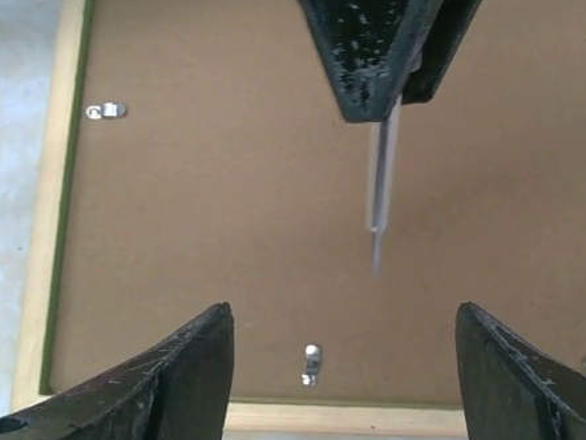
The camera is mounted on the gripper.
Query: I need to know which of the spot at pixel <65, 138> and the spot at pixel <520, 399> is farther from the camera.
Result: The spot at pixel <65, 138>
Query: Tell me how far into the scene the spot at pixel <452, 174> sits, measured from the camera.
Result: 347 mm
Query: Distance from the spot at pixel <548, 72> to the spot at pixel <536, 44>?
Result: 20 mm
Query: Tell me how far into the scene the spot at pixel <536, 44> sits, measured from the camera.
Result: 357 mm
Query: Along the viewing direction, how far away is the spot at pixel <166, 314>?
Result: 347 mm
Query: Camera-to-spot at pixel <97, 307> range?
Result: 351 mm
